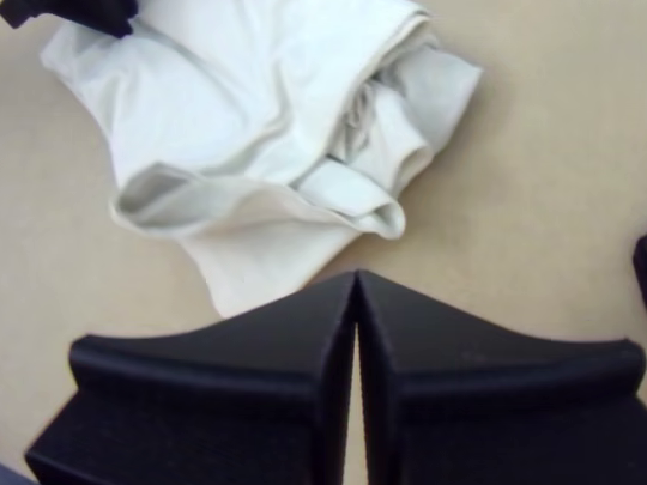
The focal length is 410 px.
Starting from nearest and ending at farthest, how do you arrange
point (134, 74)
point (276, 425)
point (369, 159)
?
point (276, 425) < point (369, 159) < point (134, 74)

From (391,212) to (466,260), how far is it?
0.050m

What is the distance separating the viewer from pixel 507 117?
8.46 inches

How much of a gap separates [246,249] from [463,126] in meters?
0.138

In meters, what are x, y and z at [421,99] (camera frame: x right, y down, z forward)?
(0.049, -0.072, 0.195)

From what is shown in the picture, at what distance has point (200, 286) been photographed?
0.231 metres

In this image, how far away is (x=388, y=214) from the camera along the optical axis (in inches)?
8.35

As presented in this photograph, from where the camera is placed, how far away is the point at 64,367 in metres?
0.256

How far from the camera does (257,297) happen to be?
0.205 metres

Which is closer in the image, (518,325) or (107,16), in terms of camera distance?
(518,325)

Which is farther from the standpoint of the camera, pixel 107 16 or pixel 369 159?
pixel 107 16

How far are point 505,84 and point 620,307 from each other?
0.154 meters

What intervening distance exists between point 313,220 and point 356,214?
2.4 centimetres

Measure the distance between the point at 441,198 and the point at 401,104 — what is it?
5.7cm

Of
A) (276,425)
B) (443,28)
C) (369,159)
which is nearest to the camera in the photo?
(276,425)

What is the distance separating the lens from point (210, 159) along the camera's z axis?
0.223m

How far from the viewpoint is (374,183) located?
20.1cm

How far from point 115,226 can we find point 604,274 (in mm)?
308

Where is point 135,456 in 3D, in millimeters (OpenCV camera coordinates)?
(-21, 24, 38)

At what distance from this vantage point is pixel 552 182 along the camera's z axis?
0.208 m

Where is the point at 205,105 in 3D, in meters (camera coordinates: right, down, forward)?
(-0.069, -0.076, 0.222)

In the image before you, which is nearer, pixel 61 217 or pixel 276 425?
pixel 276 425

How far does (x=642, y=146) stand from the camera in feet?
0.647
